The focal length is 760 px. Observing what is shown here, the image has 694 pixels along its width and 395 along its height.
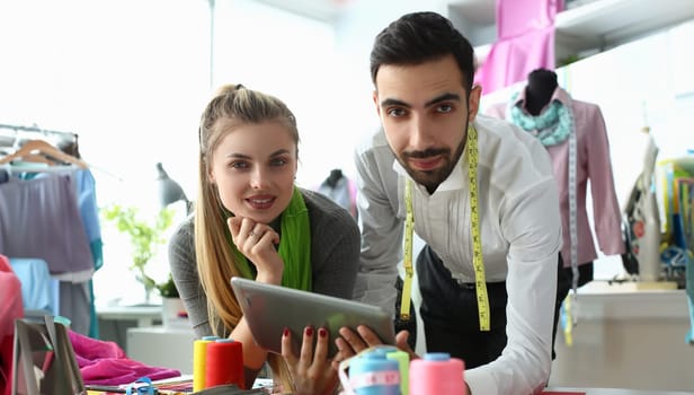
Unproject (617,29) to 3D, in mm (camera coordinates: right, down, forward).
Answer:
(1386, -856, 3867)

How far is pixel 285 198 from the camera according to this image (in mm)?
1707

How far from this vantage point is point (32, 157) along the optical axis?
3.47 m

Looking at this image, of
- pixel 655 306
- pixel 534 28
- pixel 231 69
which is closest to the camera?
pixel 655 306

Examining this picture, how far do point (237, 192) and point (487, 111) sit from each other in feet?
6.77

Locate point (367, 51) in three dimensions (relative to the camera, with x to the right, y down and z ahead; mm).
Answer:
(138, -967, 5012)

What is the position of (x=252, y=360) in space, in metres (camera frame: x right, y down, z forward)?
(-0.20, 0.34, 1.60)

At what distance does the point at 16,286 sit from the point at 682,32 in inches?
116

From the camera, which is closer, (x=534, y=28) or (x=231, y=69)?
(x=534, y=28)

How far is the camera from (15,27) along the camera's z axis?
3814 millimetres

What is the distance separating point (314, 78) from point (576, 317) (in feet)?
9.29

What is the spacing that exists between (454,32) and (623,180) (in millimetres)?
2257

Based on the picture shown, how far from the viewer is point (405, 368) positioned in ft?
3.25

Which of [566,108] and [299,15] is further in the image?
[299,15]

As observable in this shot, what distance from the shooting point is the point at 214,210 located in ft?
5.88

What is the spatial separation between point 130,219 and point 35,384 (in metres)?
2.93

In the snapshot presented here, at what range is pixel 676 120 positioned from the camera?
11.0 feet

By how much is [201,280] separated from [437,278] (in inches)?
27.9

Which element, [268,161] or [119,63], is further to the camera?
[119,63]

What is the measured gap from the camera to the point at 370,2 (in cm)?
508

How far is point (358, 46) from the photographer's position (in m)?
5.12

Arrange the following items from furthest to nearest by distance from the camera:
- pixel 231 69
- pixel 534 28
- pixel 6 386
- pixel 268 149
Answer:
pixel 231 69, pixel 534 28, pixel 268 149, pixel 6 386

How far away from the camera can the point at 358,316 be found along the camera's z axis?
1119 mm
